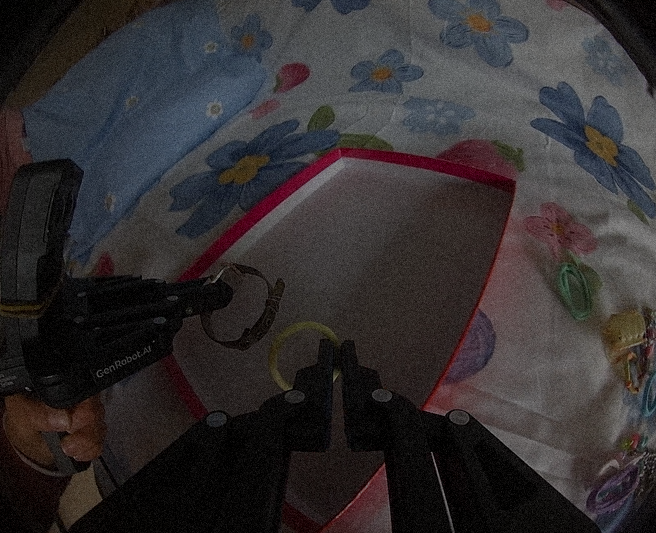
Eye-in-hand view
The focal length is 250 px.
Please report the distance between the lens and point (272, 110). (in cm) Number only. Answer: 43.8
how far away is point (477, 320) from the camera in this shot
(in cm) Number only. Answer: 13.9
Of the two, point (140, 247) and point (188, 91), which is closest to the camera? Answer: point (140, 247)
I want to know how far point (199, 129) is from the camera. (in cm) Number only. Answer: 44.0
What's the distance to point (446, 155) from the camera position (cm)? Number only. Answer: 26.1
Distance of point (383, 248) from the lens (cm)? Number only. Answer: 19.5
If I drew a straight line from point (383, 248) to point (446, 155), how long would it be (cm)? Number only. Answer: 17.6
